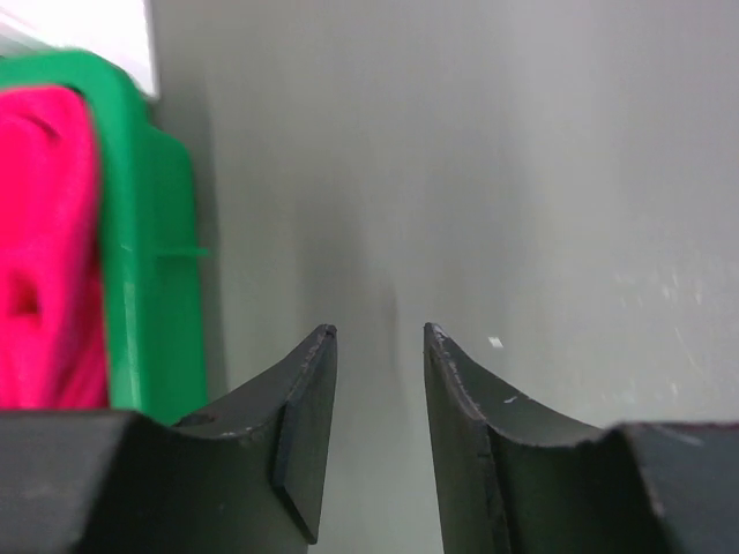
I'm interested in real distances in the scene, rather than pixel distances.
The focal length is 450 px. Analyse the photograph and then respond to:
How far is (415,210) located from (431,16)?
76 mm

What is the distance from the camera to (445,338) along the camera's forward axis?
0.127 meters

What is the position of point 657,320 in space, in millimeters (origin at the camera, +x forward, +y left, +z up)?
(168, -106, -16)

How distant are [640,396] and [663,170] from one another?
0.280 ft

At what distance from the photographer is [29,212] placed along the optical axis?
13.2cm

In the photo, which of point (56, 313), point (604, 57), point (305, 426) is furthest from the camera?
point (604, 57)

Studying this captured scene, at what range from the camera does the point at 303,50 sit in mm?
184

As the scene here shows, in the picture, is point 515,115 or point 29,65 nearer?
point 29,65

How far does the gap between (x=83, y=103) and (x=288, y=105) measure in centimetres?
7.5

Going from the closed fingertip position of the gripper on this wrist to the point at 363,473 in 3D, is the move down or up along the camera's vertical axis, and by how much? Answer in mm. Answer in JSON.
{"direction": "down", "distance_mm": 64}

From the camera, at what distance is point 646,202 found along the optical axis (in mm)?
166

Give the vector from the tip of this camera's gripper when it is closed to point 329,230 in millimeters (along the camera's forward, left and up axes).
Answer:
(38, 20, 39)

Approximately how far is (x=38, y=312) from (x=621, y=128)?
20.2cm

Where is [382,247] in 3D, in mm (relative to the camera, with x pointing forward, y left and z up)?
(184, -3, 12)

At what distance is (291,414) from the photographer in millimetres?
78

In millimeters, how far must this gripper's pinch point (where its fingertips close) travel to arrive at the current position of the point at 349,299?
41

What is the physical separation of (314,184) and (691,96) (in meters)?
0.144

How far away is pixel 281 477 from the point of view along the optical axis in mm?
70

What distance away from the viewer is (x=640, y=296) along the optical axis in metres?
0.168

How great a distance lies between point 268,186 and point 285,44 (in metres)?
0.059

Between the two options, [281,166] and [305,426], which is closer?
[305,426]

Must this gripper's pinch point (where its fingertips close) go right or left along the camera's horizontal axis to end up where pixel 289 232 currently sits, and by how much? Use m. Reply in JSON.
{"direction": "left", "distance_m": 0.037}

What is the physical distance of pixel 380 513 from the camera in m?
0.191

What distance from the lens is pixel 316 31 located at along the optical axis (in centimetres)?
18.3

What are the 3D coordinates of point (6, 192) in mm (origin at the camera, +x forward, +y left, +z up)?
(138, 114, 27)

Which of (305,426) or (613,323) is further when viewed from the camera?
(613,323)

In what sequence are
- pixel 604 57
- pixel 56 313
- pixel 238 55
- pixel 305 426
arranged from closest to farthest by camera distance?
pixel 305 426, pixel 56 313, pixel 604 57, pixel 238 55
